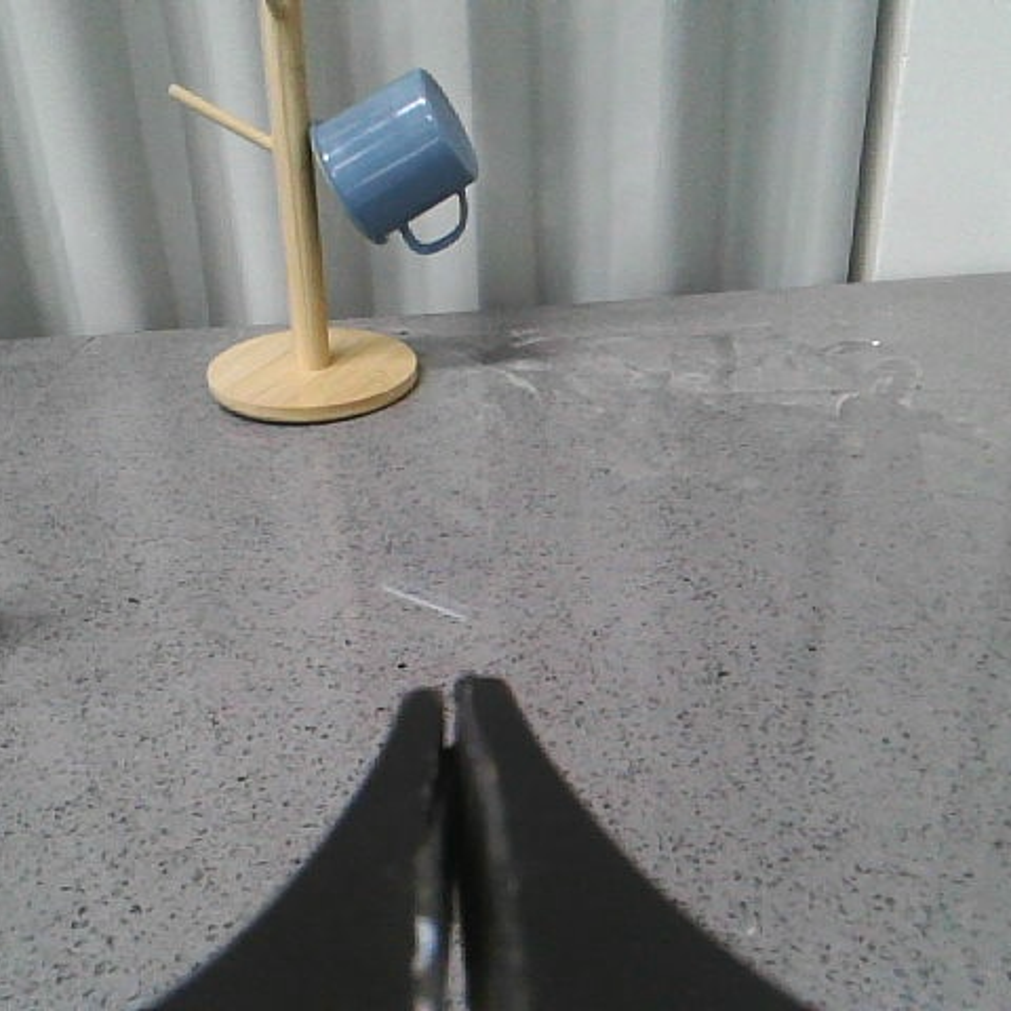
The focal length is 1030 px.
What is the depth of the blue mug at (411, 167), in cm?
57.7
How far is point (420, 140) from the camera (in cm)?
53.8
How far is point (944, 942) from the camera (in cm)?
26.5
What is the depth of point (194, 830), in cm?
31.4
